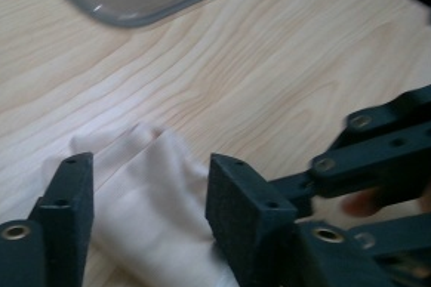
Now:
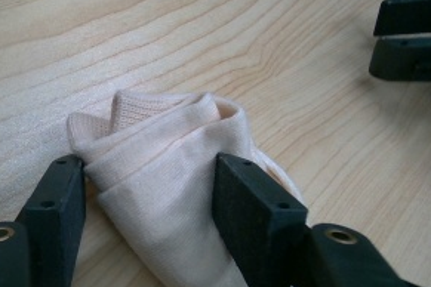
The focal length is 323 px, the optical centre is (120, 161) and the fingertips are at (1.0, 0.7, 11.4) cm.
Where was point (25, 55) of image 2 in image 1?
[13, 118]
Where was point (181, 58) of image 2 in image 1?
[135, 101]
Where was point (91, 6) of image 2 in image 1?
[58, 73]
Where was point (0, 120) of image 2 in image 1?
out of view
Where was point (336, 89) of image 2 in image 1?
[270, 104]
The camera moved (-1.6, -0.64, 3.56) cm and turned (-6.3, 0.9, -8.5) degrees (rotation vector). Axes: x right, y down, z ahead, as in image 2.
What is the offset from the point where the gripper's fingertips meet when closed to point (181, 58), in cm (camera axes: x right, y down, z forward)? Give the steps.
Same point in image 1: (135, 101)
Lens distortion: small
Without the rotation = (135, 101) rotated by (6.3, -0.9, 8.5) degrees = (142, 66)
Shift in x = 142 − 181 = -39 px
Pixels from centre = 142 − 120 = 22 px
Depth = (focal length × move right − pixels from centre × move ahead) ÷ shift = (323 × (-1.6) − 22 × 3.56) ÷ (-39) = (-516.8 − 78.32) ÷ (-39) = -595.12 ÷ (-39) = 15.3 cm
Right of the camera = (x − centre x) × depth ÷ focal length = (181 − 120) × 15.3 ÷ 323 = 2.9 cm
Down from the camera = (y − centre y) × depth ÷ focal length = (58 − 161) × 15.3 ÷ 323 = -4.9 cm
Offset = (right, down, depth) − fingertips = (2.9, -4.9, 15.3) − (1.0, 0.7, 11.4) = (1.9, -5.6, 3.9) cm
Would closing now pinch that exact spot? no
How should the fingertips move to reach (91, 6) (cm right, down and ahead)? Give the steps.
Same point in image 1: (58, 73)
Lens distortion: small
Without the rotation = (58, 73) rotated by (6.3, -0.9, 8.5) degrees = (67, 24)
Shift in x = 67 − 91 = -24 px
Pixels from centre = 67 − 120 = -53 px
Depth = (focal length × move right − pixels from centre × move ahead) ÷ shift = (323 × (-1.6) − (-53) × 3.56) ÷ (-24) = (-516.8 − (-188.68)) ÷ (-24) = -328.12 ÷ (-24) = 13.7 cm
Right of the camera = (x − centre x) × depth ÷ focal length = (91 − 120) × 13.7 ÷ 323 = -1.2 cm
Down from the camera = (y − centre y) × depth ÷ focal length = (6 − 161) × 13.7 ÷ 323 = -6.6 cm
Offset = (right, down, depth) − fingertips = (-1.2, -6.6, 13.7) − (1.0, 0.7, 11.4) = (-2.2, -7.3, 2.3) cm
Would closing now pinch that exact spot? no
